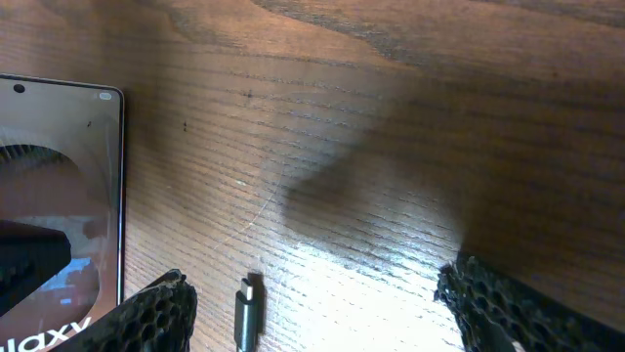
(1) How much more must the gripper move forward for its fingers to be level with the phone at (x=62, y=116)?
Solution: About 61 mm along the axis.
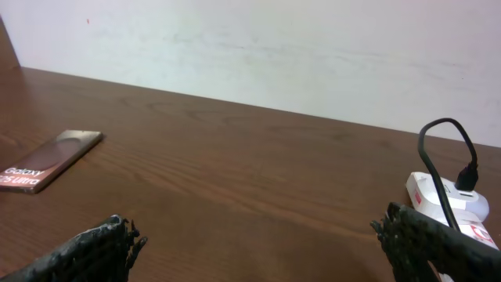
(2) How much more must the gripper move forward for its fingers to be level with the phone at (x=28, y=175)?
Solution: About 225 mm along the axis.
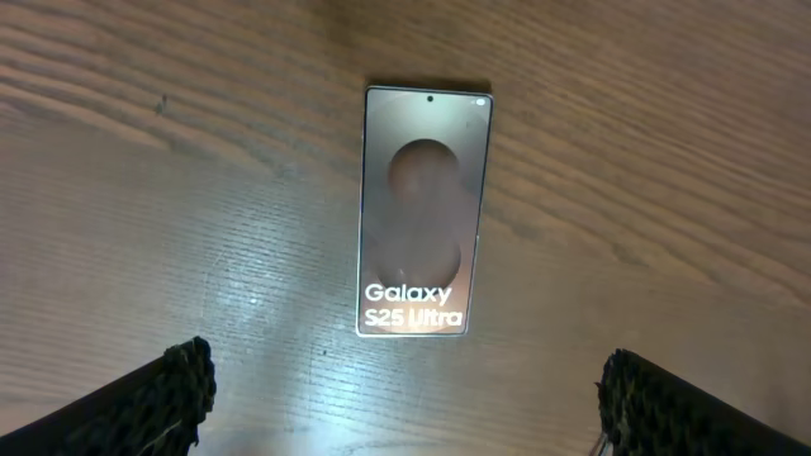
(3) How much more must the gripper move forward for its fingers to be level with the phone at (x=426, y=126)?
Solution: About 174 mm along the axis.
